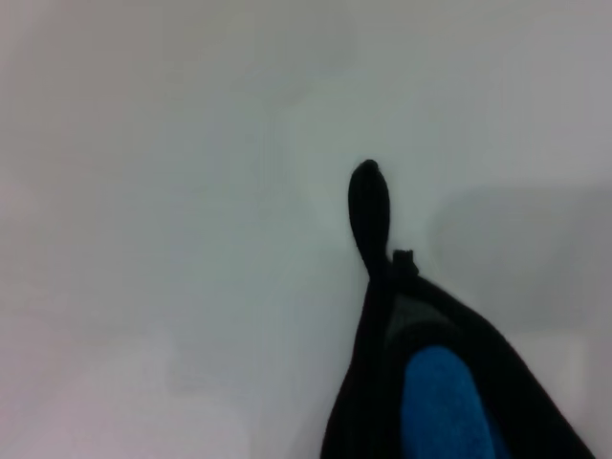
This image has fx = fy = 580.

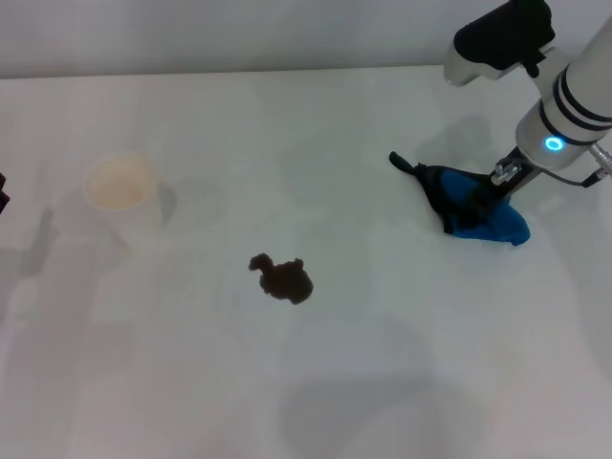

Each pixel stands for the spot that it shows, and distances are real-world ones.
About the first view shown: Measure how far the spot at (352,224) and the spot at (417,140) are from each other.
45mm.
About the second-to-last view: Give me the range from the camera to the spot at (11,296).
231mm.
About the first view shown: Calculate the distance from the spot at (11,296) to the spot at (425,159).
175mm.
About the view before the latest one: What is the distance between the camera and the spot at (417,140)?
242mm.
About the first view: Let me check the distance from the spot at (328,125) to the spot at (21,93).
131mm.
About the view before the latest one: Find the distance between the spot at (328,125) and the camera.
243mm.
